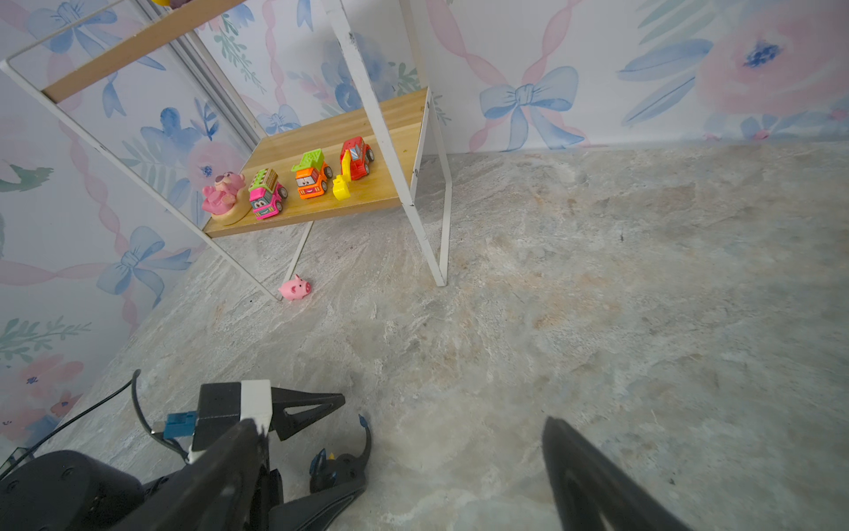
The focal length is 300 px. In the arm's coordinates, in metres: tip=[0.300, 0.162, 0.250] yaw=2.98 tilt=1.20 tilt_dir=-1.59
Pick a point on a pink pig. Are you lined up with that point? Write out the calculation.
Pink pig: at (296, 288)
Spot straight below the gripper: (486, 500)
Offset right in the image ≈ -0.245 m
Offset up in the image ≈ 0.259 m
Image right, in the arm's axes = (cos(yaw), sin(yaw)) = (cos(2.98), sin(2.98)) = (-0.987, 0.161)
Image up, in the arm's axes = (-sin(yaw), cos(yaw)) = (-0.161, -0.987)
Move = offset right · image right + offset up · image up = -0.245 · (-0.987, 0.161) + 0.259 · (-0.161, -0.987) = (0.200, -0.295) m
New position = tip + move = (0.300, 0.162) + (0.200, -0.295) = (0.500, -0.133) m
Length of the move = √(0.200² + (-0.295)²) = 0.356 m
Lined up (within 0.02 m)? 0.356 ≥ 0.02, so no
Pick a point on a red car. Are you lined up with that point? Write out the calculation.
Red car: at (361, 151)
Spot straight below the gripper: (486, 500)
Offset right in the image ≈ -0.059 m
Offset up in the image ≈ 0.270 m
Image right, in the arm's axes = (cos(yaw), sin(yaw)) = (cos(2.98), sin(2.98)) = (-0.987, 0.161)
Image up, in the arm's axes = (-sin(yaw), cos(yaw)) = (-0.161, -0.987)
Move = offset right · image right + offset up · image up = -0.059 · (-0.987, 0.161) + 0.270 · (-0.161, -0.987) = (0.015, -0.276) m
New position = tip + move = (0.300, 0.162) + (0.015, -0.276) = (0.315, -0.114) m
Length of the move = √(0.015² + (-0.276)²) = 0.276 m
Lined up (within 0.02 m)? 0.276 ≥ 0.02, so no
